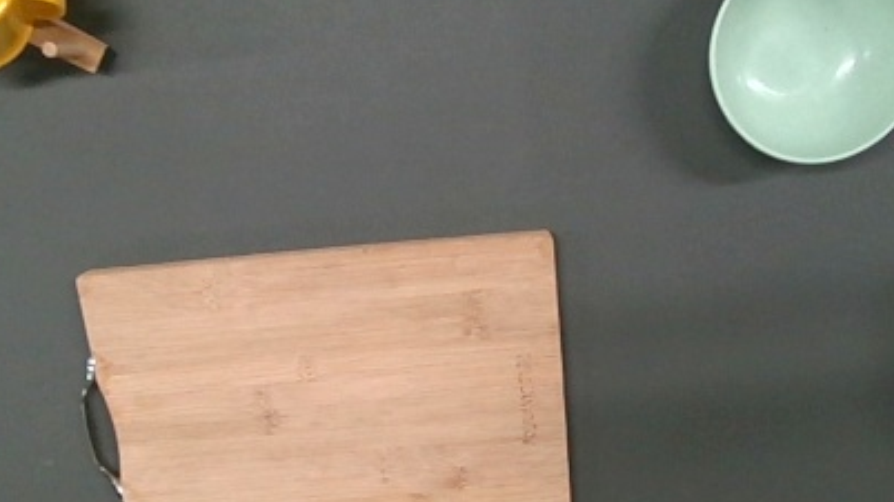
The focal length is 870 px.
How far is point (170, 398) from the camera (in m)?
0.619
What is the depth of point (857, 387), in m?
0.631
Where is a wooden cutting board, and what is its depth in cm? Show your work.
Location: (328, 405)
Edge pixels: (114, 424), (562, 387)
Size in pixels = √((562 - 114)² + (424 - 387)²) = 450 px
Physical size ≈ 32.5 cm
Distance = focal length · physical size / size in pixels = 870 · 32.5 / 450 = 62.8 cm
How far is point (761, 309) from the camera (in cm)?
61.5
